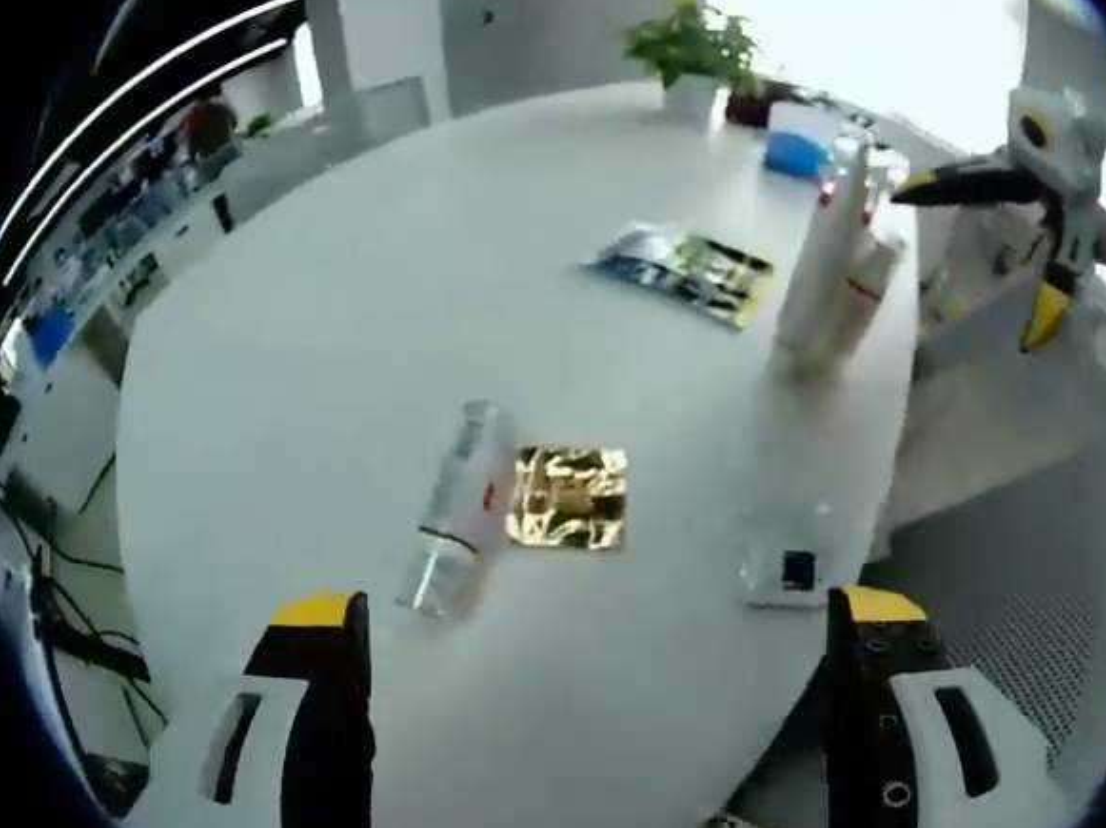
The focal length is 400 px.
Prompt: Of the two ends of the x-interval covering the dark square and the crinkled gold foil sachet seen at (570,497), which, left or right, is set by the dark square?
Response: Right

Prompt: If some code reports x(the crinkled gold foil sachet seen at (570,497)) < x(the dark square) for this photo, which way across the image, left or right, does its x-axis run?
Response: Right

Prompt: If a point cloud filter discards everything nearer than a cutoff distance, which of the dark square or the printed green-and-blue sachet seen at (688,273) could survive while the other is cut?
Response: The printed green-and-blue sachet

Prompt: If a flash went off at the camera, which object would its light reach first, the printed green-and-blue sachet seen at (688,273) or the crinkled gold foil sachet seen at (570,497)?
Response: The crinkled gold foil sachet

